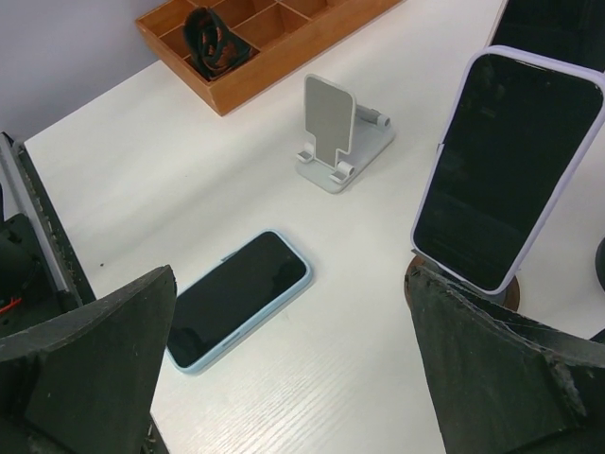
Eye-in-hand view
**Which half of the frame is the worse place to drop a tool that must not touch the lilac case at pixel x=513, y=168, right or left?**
right

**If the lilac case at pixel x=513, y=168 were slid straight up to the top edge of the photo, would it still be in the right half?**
yes

